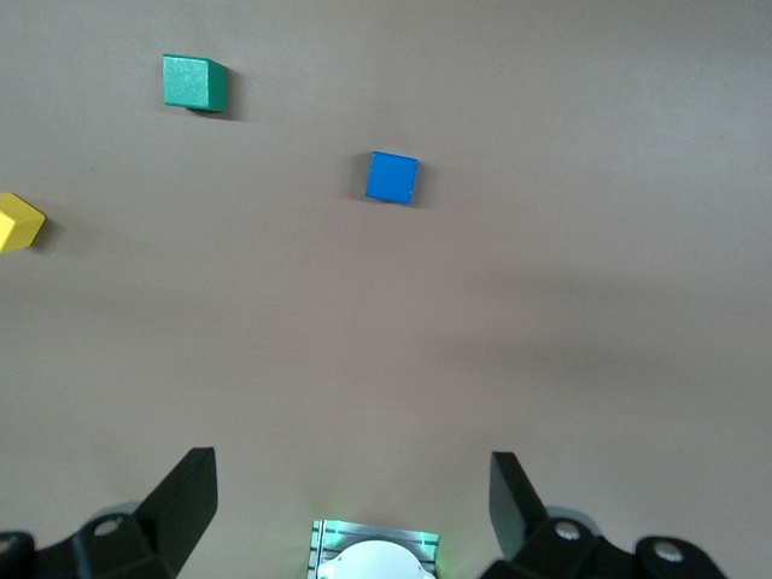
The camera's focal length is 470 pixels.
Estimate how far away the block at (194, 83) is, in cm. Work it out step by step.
Physical size ≈ 6.4 cm
Edges: (163, 83), (226, 83)
Size in pixels = 226 − 163 = 63 px
Depth = focal length × physical size / size in pixels = 470 × 6.4 / 63 = 47.7 cm
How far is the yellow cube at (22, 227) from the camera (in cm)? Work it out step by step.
Physical size ≈ 5.7 cm
Edges: (22, 200), (22, 247)
Size in pixels = 247 − 200 = 47 px
Depth = focal length × physical size / size in pixels = 470 × 5.7 / 47 = 57.0 cm
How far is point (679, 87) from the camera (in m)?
0.53
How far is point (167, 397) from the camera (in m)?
0.66
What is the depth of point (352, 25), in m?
0.51
